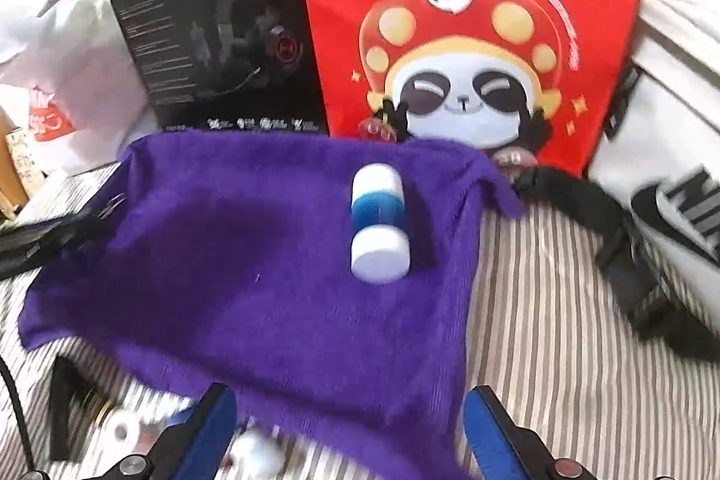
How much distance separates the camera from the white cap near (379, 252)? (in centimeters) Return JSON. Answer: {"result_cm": 22.0}
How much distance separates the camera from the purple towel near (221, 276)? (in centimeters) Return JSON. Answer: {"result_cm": 26.1}
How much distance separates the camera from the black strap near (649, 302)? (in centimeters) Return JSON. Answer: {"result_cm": 18.8}
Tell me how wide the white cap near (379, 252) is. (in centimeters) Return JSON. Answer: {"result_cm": 3.4}
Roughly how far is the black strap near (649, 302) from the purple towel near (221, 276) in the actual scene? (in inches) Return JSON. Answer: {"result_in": 11.6}
